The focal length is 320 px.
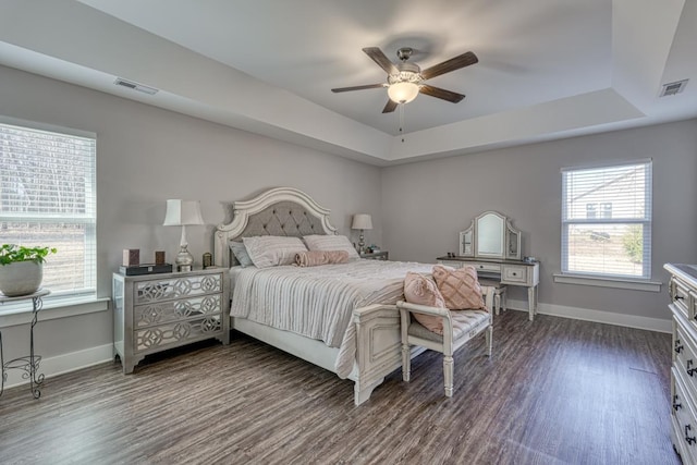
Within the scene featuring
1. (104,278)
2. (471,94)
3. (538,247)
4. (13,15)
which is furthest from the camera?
(538,247)

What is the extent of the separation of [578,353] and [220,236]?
13.4 feet

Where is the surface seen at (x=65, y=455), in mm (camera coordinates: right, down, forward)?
(-1569, 1239, 1791)

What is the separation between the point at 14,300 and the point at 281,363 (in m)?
2.02

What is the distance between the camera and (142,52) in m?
2.77

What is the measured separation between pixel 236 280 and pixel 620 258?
4839 mm

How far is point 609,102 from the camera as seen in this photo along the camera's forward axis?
12.5 ft

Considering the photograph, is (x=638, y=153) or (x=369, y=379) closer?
(x=369, y=379)

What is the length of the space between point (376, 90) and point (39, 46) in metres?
2.96

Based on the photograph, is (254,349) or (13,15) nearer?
(13,15)

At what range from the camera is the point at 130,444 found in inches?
74.2

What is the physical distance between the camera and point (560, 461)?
1775 mm

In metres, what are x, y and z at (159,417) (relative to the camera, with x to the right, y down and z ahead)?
(-1.26, 1.24, 2.15)

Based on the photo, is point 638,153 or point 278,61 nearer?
point 278,61

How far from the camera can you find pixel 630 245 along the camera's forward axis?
13.7ft

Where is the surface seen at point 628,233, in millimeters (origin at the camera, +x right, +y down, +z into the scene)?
(3623, 14, 4168)

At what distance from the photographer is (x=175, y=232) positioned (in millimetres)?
3564

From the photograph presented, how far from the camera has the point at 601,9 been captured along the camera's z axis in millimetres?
2293

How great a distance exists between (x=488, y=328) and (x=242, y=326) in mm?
2541

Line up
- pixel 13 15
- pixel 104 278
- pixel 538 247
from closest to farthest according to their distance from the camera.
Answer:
pixel 13 15, pixel 104 278, pixel 538 247

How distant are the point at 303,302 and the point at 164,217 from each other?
1.88m

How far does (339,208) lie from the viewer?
5570mm

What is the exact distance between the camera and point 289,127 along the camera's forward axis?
4043mm
